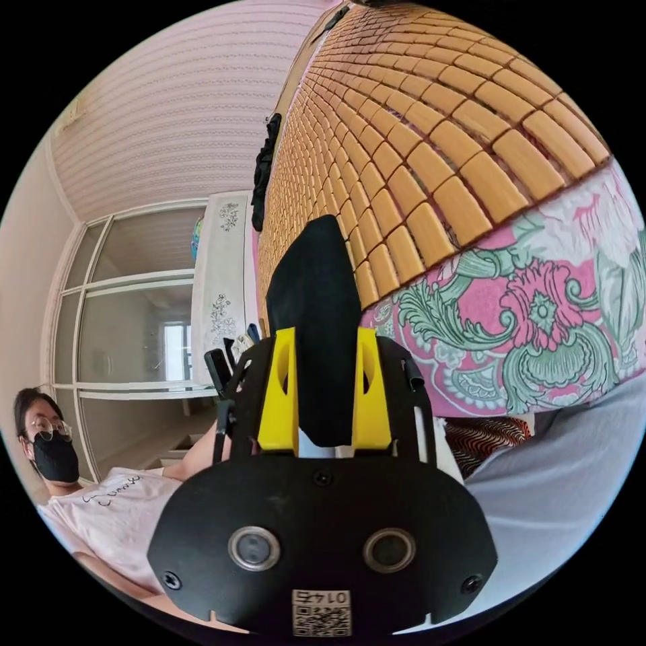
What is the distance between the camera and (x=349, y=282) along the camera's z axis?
0.152 m

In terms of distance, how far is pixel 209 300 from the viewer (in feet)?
3.873

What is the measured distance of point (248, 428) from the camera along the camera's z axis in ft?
0.206

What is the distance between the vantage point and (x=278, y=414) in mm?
68

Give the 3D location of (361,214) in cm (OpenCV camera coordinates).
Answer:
(3.2, -9.9, 14.1)

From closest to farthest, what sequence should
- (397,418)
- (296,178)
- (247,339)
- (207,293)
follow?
(397,418) → (296,178) → (247,339) → (207,293)

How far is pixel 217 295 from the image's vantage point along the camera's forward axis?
120.3 centimetres

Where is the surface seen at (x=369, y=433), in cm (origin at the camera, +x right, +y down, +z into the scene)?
(1.6, 3.7, 6.2)

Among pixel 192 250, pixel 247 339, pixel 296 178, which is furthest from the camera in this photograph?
pixel 192 250

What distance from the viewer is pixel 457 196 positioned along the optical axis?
0.065 metres

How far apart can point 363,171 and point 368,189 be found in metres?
0.023

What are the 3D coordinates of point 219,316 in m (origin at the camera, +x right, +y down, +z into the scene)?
(-0.716, -0.095, 1.176)

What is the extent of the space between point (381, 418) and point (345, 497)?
0.110 feet

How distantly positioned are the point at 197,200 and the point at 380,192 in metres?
2.145

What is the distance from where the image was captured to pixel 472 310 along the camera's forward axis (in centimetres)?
7.6

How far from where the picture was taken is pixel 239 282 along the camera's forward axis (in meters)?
1.266

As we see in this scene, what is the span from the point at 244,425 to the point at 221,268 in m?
1.487

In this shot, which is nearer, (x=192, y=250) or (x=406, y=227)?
(x=406, y=227)

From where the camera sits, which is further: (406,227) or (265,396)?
(406,227)

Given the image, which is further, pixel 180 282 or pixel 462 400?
pixel 180 282

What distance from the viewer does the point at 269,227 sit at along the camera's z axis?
0.658m

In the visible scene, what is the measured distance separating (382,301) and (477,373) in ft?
0.269

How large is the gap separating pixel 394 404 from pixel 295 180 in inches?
18.19
